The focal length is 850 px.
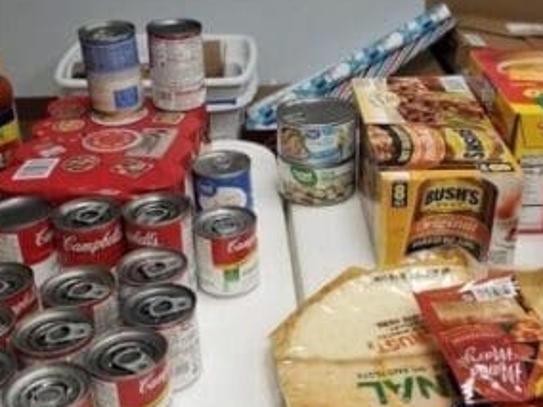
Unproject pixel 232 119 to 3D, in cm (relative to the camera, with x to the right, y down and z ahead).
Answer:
(-10, -22, 224)

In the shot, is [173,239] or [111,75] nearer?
[173,239]

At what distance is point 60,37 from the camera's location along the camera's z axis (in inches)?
112

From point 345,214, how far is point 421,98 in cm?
21

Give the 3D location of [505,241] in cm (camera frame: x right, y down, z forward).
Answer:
(30, 5, 105)

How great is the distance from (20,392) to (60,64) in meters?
1.96

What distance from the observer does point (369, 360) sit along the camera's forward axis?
2.92 feet

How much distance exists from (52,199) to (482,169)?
52cm

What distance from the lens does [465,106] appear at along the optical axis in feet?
3.95

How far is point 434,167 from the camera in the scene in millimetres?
1037

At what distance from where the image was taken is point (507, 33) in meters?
2.22

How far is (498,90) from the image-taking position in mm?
1168

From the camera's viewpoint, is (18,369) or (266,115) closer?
(18,369)

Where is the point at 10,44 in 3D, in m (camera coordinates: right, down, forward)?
(-0.84, -0.52, 2.87)

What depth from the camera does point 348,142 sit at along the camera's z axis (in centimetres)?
123

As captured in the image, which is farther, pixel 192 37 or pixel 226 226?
pixel 192 37

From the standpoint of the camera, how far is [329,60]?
289 cm

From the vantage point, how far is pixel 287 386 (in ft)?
2.84

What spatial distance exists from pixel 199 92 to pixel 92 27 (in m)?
0.18

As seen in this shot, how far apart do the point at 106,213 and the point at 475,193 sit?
0.44 m

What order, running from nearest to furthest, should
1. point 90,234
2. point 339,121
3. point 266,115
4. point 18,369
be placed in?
point 18,369
point 90,234
point 339,121
point 266,115

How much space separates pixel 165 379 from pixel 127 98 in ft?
1.85

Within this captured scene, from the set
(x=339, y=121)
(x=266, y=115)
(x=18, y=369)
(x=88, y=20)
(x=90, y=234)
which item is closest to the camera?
(x=18, y=369)
